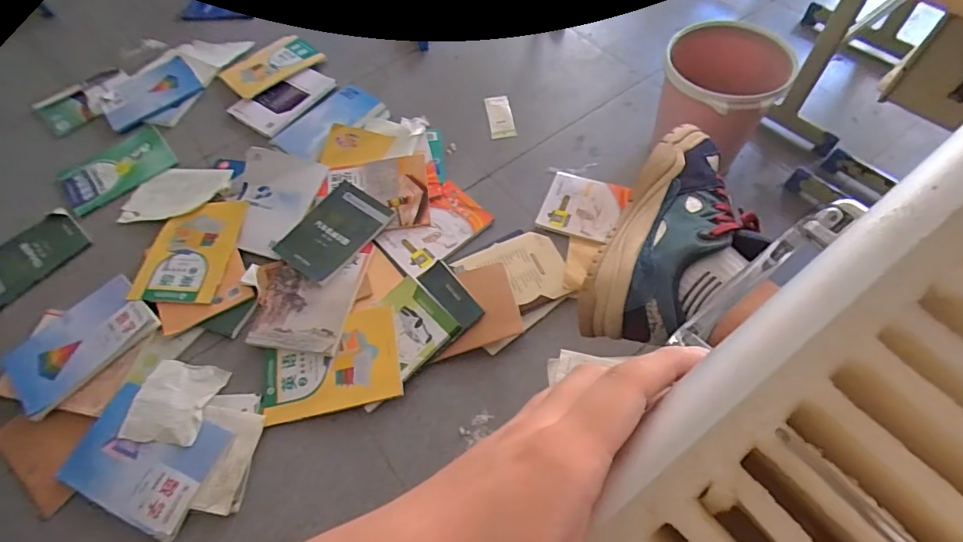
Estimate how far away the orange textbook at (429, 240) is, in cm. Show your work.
Edges: (397, 267), (469, 196)
Physical size ≈ 24.3 cm
Size in pixels = √((469 - 397)² + (267 - 196)²) = 101 px
Focal length ≈ 490 px
Distance = focal length · physical size / size in pixels = 490 · 24.3 / 101 = 117.9 cm
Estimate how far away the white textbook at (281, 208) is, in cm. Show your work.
Edges: (290, 154), (250, 252)
Physical size ≈ 26.6 cm
Size in pixels = √((290 - 250)² + (252 - 154)²) = 106 px
Distance = focal length · physical size / size in pixels = 490 · 26.6 / 106 = 123.0 cm
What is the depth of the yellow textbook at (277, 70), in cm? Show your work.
Edges: (229, 87), (311, 45)
Physical size ≈ 29.1 cm
Size in pixels = √((311 - 229)² + (87 - 45)²) = 92 px
Distance = focal length · physical size / size in pixels = 490 · 29.1 / 92 = 155.0 cm
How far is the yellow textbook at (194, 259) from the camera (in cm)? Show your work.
Edges: (127, 297), (246, 203)
Physical size ≈ 37.1 cm
Size in pixels = √((246 - 127)² + (297 - 203)²) = 152 px
Distance = focal length · physical size / size in pixels = 490 · 37.1 / 152 = 119.6 cm
